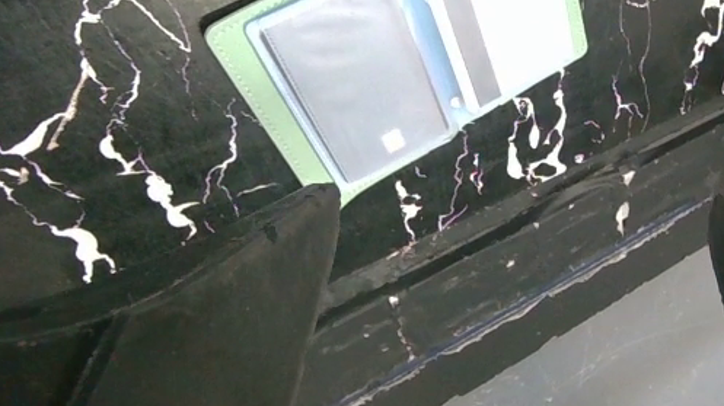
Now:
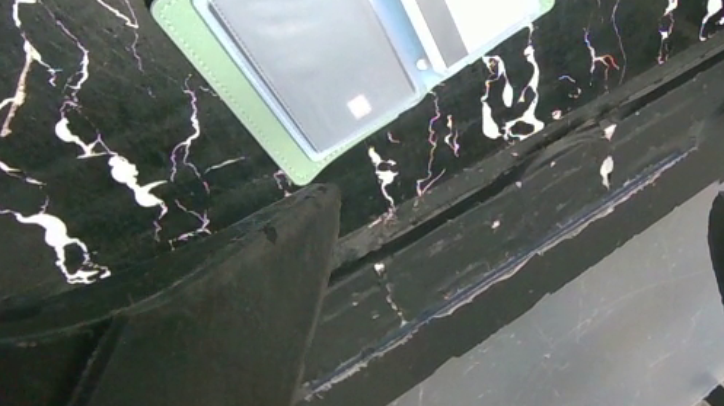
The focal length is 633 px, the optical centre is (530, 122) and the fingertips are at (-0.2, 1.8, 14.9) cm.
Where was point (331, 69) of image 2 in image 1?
[370, 102]
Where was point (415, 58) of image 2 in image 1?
[450, 96]
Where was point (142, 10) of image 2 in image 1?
[196, 35]
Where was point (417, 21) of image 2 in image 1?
[456, 60]
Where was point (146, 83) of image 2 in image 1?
[191, 105]
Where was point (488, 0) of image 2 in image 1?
[526, 44]
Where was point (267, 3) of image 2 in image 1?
[316, 35]
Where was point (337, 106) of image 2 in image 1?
[371, 139]
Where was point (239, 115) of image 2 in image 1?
[277, 141]
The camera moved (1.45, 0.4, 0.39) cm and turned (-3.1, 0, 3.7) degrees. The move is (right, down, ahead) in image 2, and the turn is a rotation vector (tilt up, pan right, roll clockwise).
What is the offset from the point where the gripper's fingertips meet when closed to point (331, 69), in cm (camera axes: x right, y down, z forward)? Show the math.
In image 1: (370, 102)
Lens distortion: small
With the camera's turn undone = (370, 102) rotated by (3.1, 0, -3.7) degrees = (367, 78)
Disparity in x = 367 − 331 = 36 px
Pixels from centre = 367 − 530 = -163 px
Depth = (focal length × move right − pixels from centre × move ahead) ÷ disparity = (633 × 1.45 − (-163) × 0.39) ÷ 36 = (917.85 − (-63.57)) ÷ 36 = 981.42 ÷ 36 = 27.3 cm
Right of the camera = (x − centre x) × depth ÷ focal length = (331 − 530) × 27.3 ÷ 633 = -8.6 cm
Down from the camera = (y − centre y) × depth ÷ focal length = (69 − 122) × 27.3 ÷ 633 = -2.3 cm
Offset = (right, down, depth) − fingertips = (-8.6, -2.3, 27.3) − (-0.2, 1.8, 14.9) = (-8.4, -4.1, 12.4) cm
Between the fingers? no
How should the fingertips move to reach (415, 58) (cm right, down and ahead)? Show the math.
In image 1: (450, 96)
Lens distortion: small
With the camera's turn undone = (450, 96) rotated by (3.1, 0, -3.7) degrees = (447, 67)
Disparity in x = 447 − 415 = 32 px
Pixels from centre = 447 − 530 = -83 px
Depth = (focal length × move right − pixels from centre × move ahead) ÷ disparity = (633 × 1.45 − (-83) × 0.39) ÷ 32 = (917.85 − (-32.37)) ÷ 32 = 950.22 ÷ 32 = 29.7 cm
Right of the camera = (x − centre x) × depth ÷ focal length = (415 − 530) × 29.7 ÷ 633 = -5.4 cm
Down from the camera = (y − centre y) × depth ÷ focal length = (58 − 122) × 29.7 ÷ 633 = -3.0 cm
Offset = (right, down, depth) − fingertips = (-5.4, -3.0, 29.7) − (-0.2, 1.8, 14.9) = (-5.2, -4.8, 14.8) cm
Between the fingers? no
